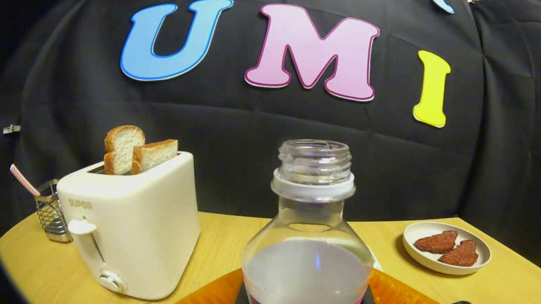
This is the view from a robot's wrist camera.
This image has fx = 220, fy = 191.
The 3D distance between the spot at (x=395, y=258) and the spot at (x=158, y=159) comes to 42cm.
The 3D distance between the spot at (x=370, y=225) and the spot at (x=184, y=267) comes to 41cm.
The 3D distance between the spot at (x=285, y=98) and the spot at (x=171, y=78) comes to 30cm.
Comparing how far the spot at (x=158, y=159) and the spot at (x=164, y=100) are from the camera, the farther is the spot at (x=164, y=100).
